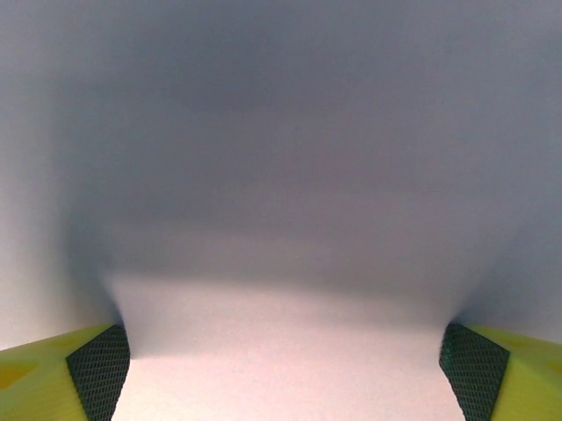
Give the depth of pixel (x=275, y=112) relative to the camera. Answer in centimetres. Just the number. 7.1
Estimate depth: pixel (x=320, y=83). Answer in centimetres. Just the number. 6.9
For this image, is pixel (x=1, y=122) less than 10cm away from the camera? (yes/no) Yes.
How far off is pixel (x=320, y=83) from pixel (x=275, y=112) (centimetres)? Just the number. 1.1
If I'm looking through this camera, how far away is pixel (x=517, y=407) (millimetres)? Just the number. 66
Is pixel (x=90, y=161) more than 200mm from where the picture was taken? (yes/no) No.
